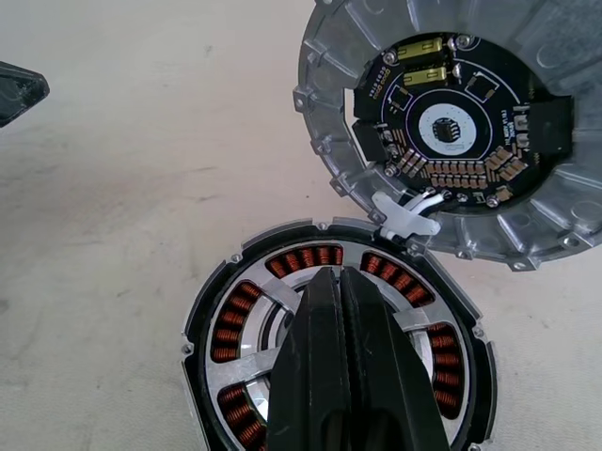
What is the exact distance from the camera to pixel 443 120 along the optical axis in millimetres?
97

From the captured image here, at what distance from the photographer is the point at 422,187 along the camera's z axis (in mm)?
115

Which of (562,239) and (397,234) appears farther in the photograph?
(397,234)

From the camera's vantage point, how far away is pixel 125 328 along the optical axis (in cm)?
13.4

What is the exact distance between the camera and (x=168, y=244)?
160mm

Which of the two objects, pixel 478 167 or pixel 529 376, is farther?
pixel 529 376

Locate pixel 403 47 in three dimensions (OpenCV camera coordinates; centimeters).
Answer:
(2.6, -4.2, 8.9)

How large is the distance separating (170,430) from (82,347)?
45 millimetres

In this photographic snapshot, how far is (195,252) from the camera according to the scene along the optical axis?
0.158m

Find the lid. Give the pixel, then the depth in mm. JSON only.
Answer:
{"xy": [442, 127], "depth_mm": 98}

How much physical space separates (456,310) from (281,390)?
74 mm

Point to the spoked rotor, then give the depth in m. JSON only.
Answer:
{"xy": [268, 295], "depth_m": 0.117}

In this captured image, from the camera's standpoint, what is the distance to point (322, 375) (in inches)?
2.46

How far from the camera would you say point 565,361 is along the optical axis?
0.135 meters

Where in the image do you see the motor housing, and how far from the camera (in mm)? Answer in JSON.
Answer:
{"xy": [193, 349], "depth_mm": 103}

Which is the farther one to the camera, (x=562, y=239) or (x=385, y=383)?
(x=562, y=239)

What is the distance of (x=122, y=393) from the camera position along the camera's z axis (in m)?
0.120

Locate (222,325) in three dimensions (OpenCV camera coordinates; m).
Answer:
(-0.022, 0.031, 0.109)

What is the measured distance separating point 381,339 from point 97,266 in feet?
0.416
